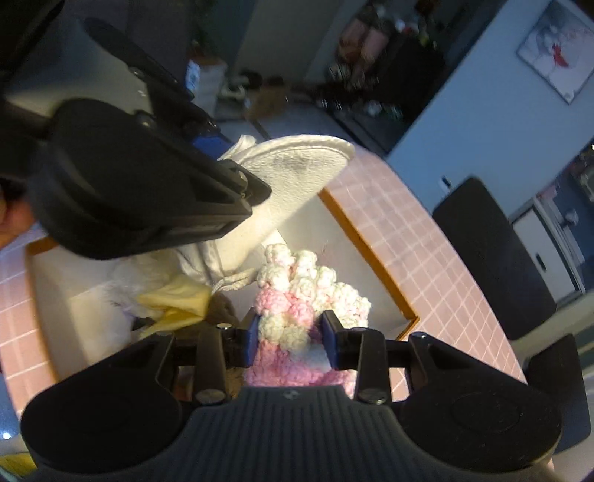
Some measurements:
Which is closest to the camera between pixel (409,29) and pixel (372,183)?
Pixel (372,183).

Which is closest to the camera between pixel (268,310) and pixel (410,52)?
Pixel (268,310).

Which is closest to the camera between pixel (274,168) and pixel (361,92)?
Pixel (274,168).

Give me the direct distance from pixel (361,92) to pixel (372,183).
92.5 in.

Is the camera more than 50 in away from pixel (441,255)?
No.

